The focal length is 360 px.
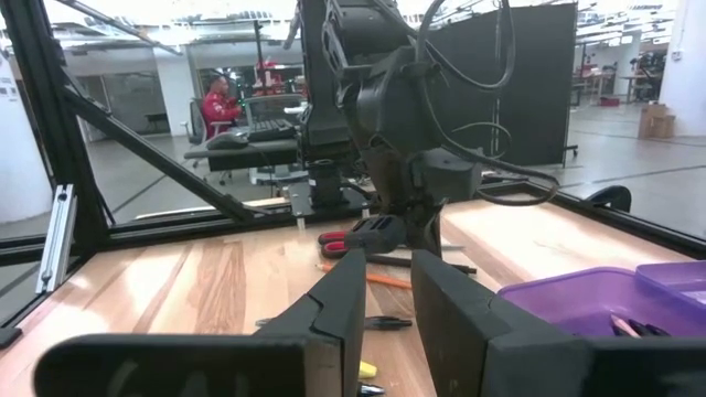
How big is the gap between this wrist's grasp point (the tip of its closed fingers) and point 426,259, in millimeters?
16

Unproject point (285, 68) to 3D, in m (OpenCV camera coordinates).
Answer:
(-0.749, -1.444, 3.935)

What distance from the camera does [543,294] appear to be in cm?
30.4

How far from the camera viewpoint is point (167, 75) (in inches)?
168.85

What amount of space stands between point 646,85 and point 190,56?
557.4 cm

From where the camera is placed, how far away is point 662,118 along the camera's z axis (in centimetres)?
429.3

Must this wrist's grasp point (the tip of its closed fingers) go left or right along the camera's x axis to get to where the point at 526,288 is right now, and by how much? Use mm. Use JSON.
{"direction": "right", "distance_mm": 136}

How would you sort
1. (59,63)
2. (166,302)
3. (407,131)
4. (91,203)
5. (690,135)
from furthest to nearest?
(690,135) → (91,203) → (59,63) → (166,302) → (407,131)

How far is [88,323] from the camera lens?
361 mm

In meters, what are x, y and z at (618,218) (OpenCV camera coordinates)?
(0.366, 0.026, 0.490)

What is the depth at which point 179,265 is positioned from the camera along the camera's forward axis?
0.48 metres

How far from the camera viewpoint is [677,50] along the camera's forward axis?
409.9cm

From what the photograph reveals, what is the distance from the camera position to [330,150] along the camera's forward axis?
0.56 m

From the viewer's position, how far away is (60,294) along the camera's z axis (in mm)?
422

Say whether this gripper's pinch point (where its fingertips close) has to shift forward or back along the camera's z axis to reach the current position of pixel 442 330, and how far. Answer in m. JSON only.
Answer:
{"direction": "back", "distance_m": 0.031}

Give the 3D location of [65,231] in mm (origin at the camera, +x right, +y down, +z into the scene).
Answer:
(-383, 41, 472)

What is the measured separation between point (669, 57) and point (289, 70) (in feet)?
14.50

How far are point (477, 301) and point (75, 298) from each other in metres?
0.50

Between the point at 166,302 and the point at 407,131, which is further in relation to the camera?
the point at 166,302

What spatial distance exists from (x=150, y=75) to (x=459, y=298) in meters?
5.11

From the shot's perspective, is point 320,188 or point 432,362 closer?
point 432,362

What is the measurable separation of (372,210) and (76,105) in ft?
1.49

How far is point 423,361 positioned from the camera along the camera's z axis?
0.932 feet

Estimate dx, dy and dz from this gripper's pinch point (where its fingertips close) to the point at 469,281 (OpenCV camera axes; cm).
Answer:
(1.6, 0.0, -2.8)

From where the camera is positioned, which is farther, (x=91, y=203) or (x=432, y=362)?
(x=91, y=203)

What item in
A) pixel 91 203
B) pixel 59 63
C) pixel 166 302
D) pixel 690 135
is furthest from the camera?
pixel 690 135

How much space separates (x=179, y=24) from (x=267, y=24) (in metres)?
1.03
